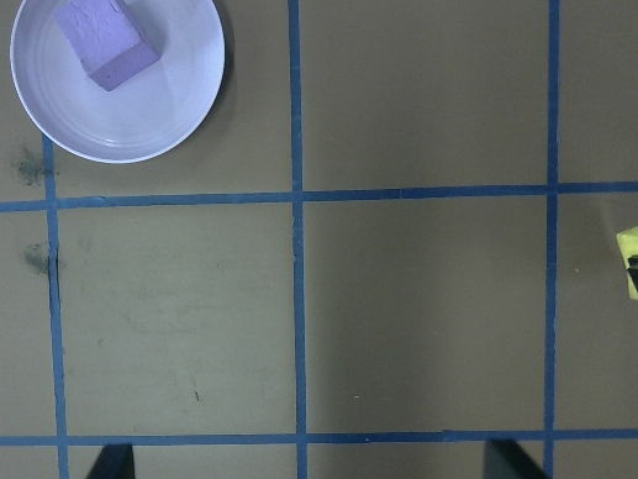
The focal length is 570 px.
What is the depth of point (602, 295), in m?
0.54
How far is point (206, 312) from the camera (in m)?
0.56
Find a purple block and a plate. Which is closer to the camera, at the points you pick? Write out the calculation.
Purple block: pixel (96, 20), depth ≈ 48.3 cm
Plate: pixel (128, 124), depth ≈ 54.7 cm
Depths: 48.3 < 54.7
Answer: purple block
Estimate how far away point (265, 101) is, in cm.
54.6
